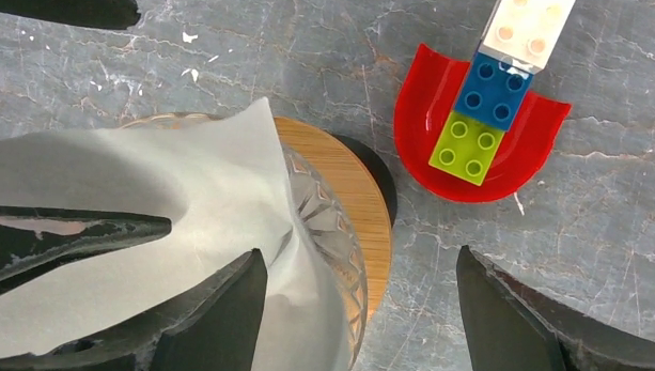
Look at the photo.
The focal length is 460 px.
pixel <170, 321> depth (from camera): 0.089 m
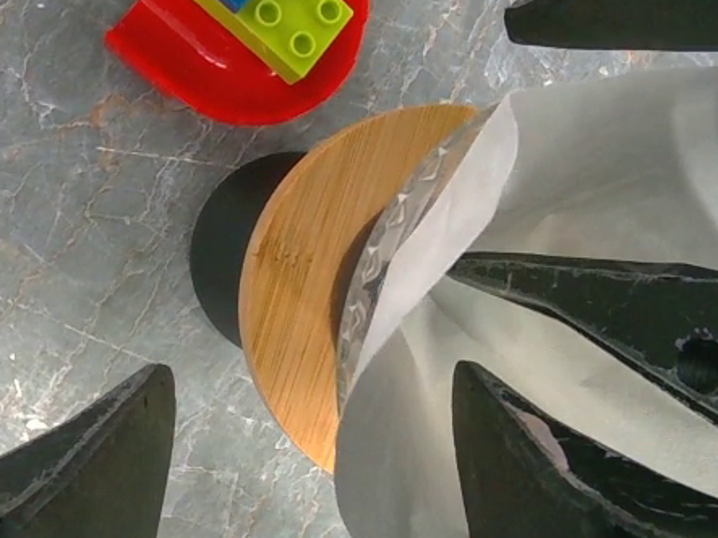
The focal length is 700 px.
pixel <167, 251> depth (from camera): 0.292 m
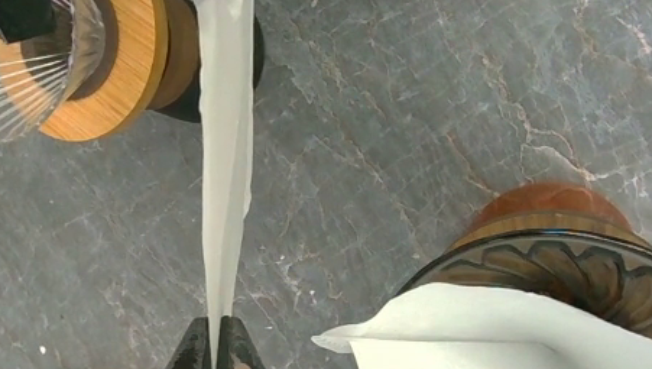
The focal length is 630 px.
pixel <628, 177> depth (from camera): 0.364 m
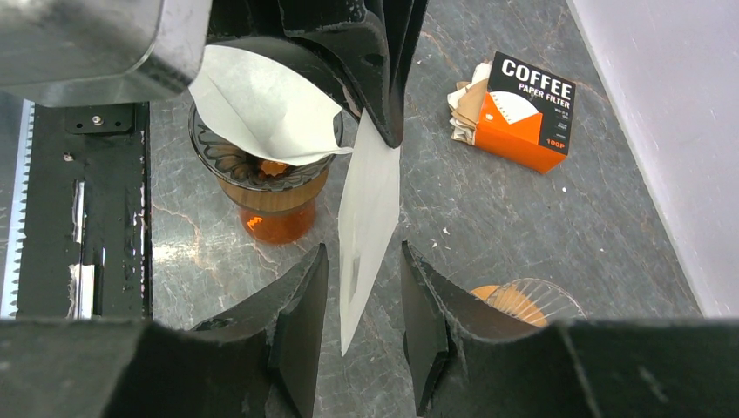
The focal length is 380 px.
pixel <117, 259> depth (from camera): 0.406 m
